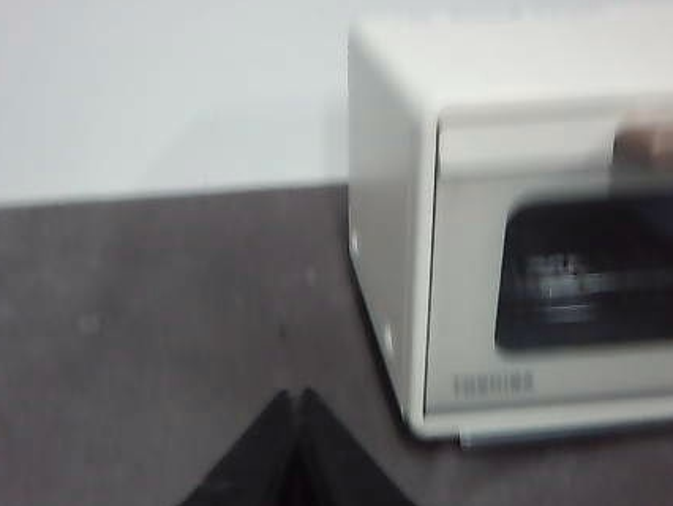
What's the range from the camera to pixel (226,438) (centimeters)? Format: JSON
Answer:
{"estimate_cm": 41.2}
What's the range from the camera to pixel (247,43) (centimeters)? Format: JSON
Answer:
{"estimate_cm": 67.8}
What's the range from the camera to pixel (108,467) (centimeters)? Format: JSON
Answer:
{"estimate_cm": 39.3}
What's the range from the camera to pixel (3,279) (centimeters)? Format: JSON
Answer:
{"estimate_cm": 58.2}
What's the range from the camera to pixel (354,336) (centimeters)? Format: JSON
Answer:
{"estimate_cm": 50.4}
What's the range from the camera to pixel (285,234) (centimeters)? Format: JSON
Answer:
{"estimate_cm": 64.7}
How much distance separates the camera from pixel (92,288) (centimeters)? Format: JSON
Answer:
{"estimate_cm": 56.7}
